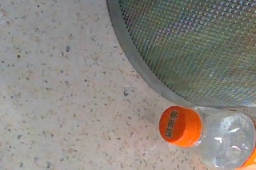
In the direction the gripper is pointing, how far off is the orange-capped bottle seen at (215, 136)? Looks like 13.0 cm.
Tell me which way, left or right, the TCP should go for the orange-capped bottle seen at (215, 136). The answer is right.
